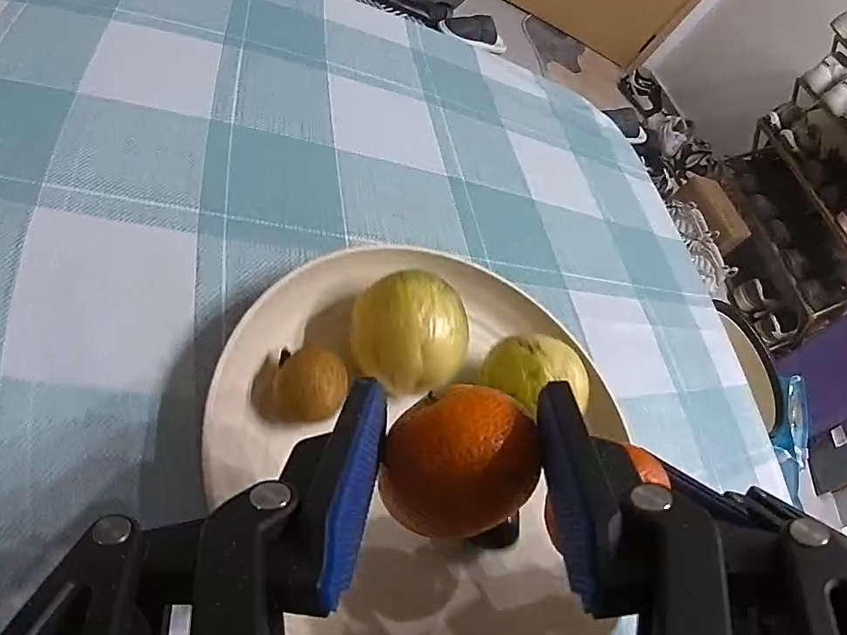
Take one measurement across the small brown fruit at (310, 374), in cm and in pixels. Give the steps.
True size ≈ 2.8 cm
Opposite edges: (310, 345), (310, 422)
Size in pixels = 422 − 345 = 77 px
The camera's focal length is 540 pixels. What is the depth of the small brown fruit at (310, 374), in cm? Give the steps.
Distance from the camera = focal length × true size ÷ size in pixels = 540 × 2.8 ÷ 77 = 19.6 cm
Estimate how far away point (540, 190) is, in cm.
39.6
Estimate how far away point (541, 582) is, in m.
0.204
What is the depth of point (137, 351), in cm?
17.3
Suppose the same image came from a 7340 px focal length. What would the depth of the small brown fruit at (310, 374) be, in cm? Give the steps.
Distance from the camera = focal length × true size ÷ size in pixels = 7340 × 2.8 ÷ 77 = 266.9 cm
